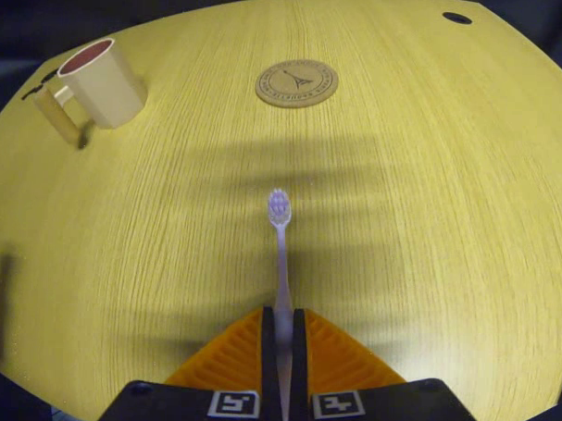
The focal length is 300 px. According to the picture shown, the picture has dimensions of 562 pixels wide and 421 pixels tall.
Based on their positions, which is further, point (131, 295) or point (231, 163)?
point (231, 163)

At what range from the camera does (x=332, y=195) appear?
230mm

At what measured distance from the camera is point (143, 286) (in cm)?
21.4

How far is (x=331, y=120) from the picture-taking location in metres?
0.267

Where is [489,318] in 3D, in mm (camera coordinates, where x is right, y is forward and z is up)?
(151, 164, -93)

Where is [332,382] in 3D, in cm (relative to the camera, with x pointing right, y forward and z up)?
(1.8, 8.3, -6.6)

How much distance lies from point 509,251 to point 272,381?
20.9 centimetres

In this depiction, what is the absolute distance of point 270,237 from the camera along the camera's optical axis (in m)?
0.221

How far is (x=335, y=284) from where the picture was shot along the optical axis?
198 millimetres

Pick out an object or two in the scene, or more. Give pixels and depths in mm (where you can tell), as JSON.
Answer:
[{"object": "cup", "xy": [102, 85], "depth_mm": 255}, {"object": "pale toothbrush", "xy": [280, 243]}, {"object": "coaster", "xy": [297, 83], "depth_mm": 295}]

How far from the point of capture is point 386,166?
23.5 cm

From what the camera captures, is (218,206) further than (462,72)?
No

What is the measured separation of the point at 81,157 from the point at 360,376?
367 mm

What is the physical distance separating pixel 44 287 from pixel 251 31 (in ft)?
1.552

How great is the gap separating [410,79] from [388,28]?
15.0 centimetres

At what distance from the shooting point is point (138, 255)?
8.96 inches

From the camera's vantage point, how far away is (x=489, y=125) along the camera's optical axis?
239 millimetres

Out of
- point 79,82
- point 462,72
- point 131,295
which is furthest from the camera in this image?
point 462,72
